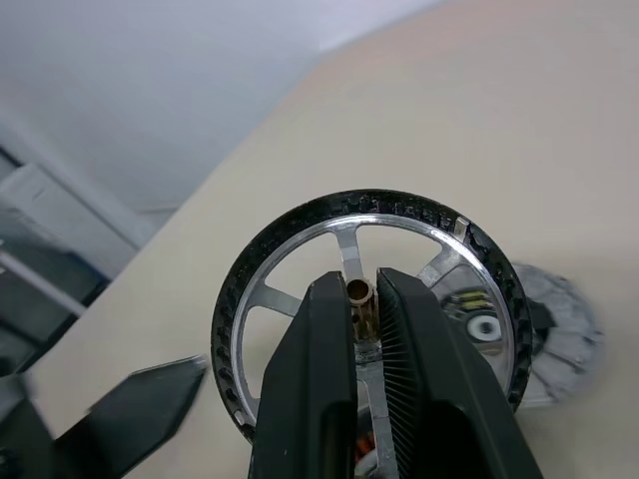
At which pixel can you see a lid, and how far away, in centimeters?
[563,339], 16.1 centimeters

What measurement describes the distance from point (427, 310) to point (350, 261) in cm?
3.7

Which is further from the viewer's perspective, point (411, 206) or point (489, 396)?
point (411, 206)

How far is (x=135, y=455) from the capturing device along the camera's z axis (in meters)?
0.145

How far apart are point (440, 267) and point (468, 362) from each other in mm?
46

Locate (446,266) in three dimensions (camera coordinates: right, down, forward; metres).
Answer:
(0.036, 0.007, 0.108)

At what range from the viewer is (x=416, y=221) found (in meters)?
0.107

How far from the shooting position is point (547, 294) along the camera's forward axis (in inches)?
7.02

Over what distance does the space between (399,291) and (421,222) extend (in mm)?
32

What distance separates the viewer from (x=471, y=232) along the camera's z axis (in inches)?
4.08

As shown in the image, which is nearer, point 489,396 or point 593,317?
point 489,396

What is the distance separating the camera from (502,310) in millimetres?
101

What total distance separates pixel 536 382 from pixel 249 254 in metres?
0.124

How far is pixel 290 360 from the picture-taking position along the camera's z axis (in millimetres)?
67

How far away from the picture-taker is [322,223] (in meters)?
0.108

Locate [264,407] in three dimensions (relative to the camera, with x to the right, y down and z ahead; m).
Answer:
(-0.008, 0.027, 0.062)

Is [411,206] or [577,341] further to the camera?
[577,341]

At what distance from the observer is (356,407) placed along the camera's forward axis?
60mm
